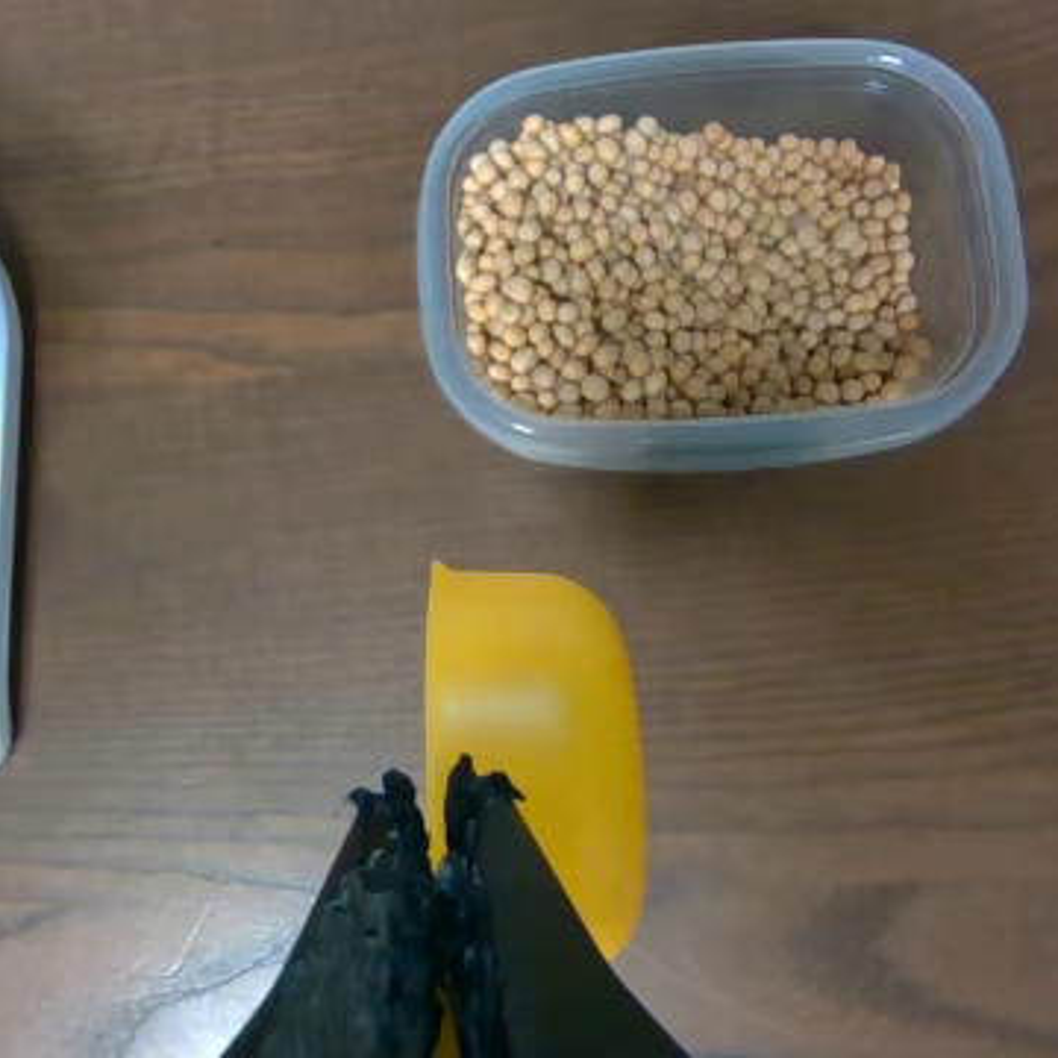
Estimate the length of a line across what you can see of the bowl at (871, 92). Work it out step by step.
Actual size ≈ 16.0 cm
Edge pixels: (421, 277), (1020, 237)
Size in pixels = √((1020 − 421)² + (277 − 237)²) = 600 px
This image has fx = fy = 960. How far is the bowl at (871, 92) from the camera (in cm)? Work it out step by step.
Depth = focal length × actual size ÷ size in pixels = 960 × 16.0 ÷ 600 = 25.6 cm
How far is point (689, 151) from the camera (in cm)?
29.0
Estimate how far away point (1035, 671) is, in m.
0.299
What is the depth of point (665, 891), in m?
0.299
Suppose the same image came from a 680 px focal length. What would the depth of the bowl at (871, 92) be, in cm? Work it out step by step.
Depth = focal length × actual size ÷ size in pixels = 680 × 16.0 ÷ 600 = 18.1 cm
